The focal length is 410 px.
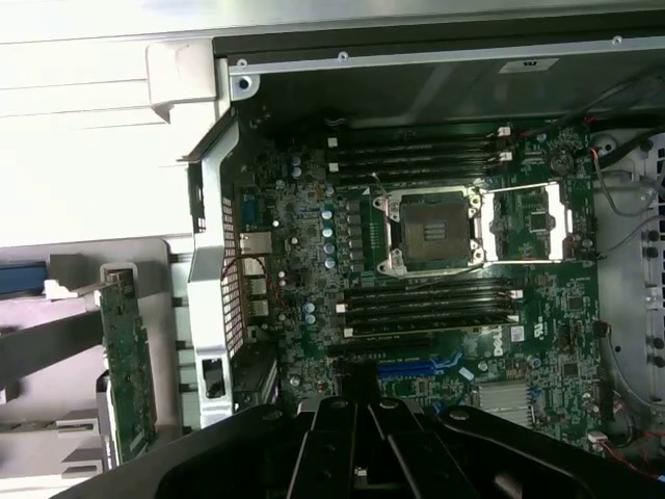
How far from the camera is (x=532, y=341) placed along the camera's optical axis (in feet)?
1.169

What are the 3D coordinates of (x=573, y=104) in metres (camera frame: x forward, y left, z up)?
(0.319, -0.190, 0.118)

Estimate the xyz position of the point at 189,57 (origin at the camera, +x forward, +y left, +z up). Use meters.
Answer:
(0.199, 0.070, 0.097)

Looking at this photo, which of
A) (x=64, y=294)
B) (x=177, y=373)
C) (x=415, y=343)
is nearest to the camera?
(x=64, y=294)

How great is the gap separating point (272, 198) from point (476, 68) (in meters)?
0.186

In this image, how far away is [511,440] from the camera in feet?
0.299

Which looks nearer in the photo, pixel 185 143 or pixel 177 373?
pixel 185 143

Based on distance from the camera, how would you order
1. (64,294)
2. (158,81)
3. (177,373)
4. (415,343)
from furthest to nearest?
(177,373), (415,343), (64,294), (158,81)

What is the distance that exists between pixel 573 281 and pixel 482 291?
0.082 meters

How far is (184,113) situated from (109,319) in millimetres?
170

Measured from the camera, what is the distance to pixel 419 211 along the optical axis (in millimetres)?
350

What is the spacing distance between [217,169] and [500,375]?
29.4cm

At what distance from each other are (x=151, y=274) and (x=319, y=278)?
0.473 ft

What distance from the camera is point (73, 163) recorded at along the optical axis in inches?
14.47

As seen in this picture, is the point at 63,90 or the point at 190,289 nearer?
the point at 190,289

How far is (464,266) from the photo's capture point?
0.353 metres

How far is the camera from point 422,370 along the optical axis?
35.0cm

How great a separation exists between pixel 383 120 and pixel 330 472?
0.302 meters

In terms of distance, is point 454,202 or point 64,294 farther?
point 454,202

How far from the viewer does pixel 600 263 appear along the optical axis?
0.369 metres

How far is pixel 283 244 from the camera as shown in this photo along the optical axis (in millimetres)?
350

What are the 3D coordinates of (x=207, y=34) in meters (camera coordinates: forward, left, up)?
(0.367, 0.112, 0.199)

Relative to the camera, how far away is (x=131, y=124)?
36.6 centimetres
